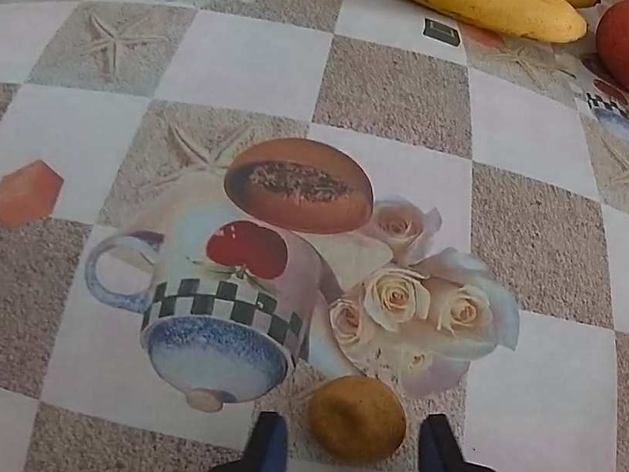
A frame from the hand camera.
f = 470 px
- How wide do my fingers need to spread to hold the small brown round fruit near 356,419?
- roughly 1.0 inches
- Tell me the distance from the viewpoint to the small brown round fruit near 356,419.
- roughly 4.7 inches
